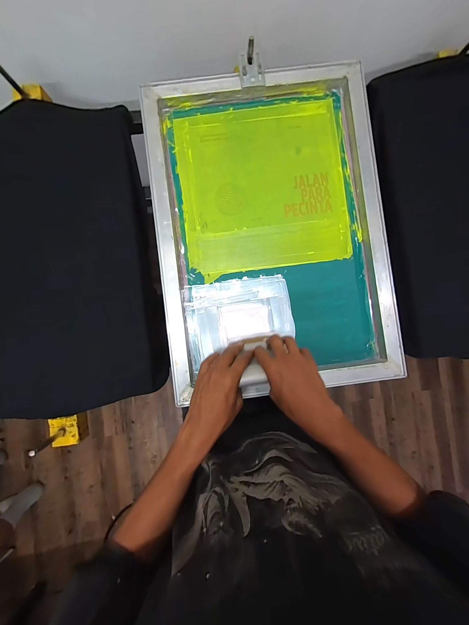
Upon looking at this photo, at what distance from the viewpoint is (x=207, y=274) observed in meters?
0.486

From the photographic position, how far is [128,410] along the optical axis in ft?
4.279

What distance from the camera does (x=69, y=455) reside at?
1273mm

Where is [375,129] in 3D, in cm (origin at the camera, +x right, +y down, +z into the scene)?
(31.0, -40.0, 49.8)

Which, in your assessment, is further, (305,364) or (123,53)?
(123,53)

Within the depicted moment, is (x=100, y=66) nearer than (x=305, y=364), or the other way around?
(x=305, y=364)

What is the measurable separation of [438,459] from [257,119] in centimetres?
198.0

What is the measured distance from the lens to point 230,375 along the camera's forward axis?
0.331m

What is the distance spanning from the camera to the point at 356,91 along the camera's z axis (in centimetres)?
47.9

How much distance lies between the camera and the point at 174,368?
1.494 ft

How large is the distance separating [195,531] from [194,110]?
2.357ft

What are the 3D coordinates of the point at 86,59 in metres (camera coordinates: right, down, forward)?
(-0.342, -0.584, 0.526)

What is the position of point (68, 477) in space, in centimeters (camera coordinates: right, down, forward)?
(-92.3, 92.0, 126.6)

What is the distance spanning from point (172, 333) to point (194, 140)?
0.420 metres

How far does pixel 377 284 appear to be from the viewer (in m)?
0.465

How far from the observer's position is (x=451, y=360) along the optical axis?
4.252ft

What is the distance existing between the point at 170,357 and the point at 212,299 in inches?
5.83

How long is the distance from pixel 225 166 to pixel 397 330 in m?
0.499

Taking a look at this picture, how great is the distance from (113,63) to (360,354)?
88.6 cm

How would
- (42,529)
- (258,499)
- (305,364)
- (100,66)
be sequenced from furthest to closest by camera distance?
(42,529) → (100,66) → (305,364) → (258,499)

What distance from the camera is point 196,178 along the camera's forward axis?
19.46 inches

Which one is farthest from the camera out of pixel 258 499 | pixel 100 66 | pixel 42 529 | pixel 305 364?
pixel 42 529

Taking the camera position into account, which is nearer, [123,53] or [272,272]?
[272,272]
